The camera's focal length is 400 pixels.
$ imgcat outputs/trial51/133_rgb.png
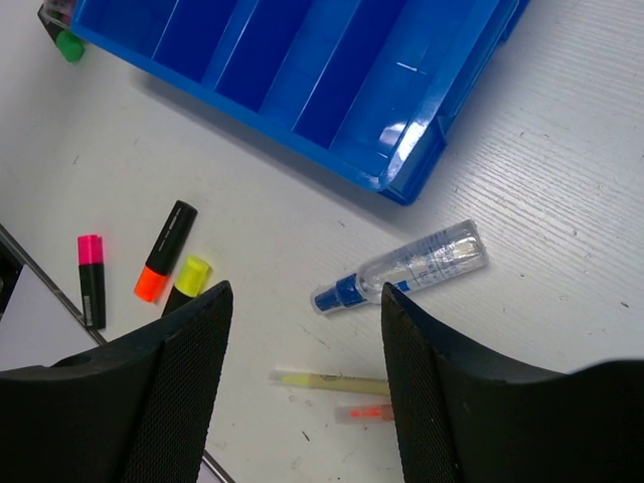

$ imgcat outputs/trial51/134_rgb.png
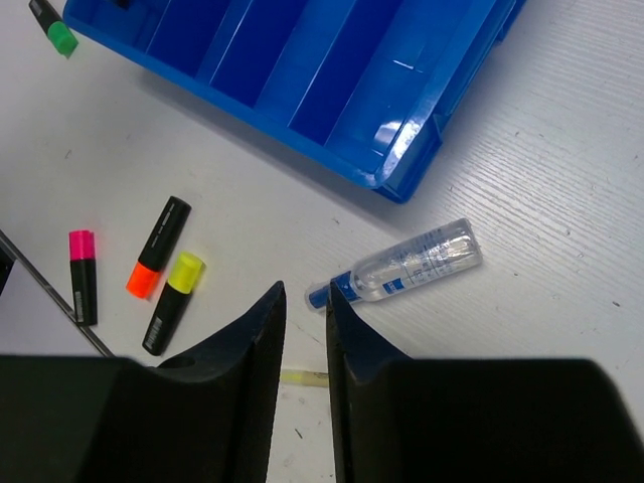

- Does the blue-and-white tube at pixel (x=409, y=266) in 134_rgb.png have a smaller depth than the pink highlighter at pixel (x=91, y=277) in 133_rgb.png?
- Yes.
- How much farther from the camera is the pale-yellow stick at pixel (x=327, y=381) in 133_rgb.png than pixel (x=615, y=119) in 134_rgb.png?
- 6.8 cm.
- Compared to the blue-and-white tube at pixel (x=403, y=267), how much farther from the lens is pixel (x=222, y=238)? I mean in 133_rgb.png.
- 10.2 cm.
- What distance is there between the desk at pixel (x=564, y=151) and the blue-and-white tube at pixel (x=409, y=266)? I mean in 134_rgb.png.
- 12.8 cm.
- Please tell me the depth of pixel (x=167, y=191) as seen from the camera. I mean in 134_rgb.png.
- 39.9 cm.
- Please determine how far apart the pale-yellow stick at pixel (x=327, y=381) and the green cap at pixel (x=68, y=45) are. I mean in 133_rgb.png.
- 49.2 cm.
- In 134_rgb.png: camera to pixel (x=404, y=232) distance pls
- 30.1 cm.
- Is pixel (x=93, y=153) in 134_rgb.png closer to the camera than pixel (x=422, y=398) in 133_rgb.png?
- No.
